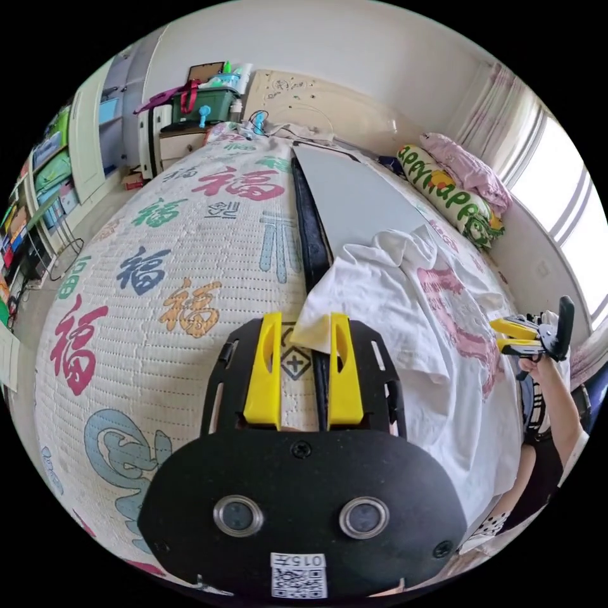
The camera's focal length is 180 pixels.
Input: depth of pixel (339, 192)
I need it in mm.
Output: The camera is 493 mm from pixel (339, 192).
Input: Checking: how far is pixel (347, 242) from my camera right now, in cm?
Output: Looks like 33.1 cm.
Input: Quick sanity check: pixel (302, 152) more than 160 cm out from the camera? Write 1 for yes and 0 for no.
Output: 0
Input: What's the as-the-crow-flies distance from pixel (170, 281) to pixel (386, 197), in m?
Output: They're about 0.809 m apart.
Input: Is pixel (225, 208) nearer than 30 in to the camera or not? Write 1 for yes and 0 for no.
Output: 1
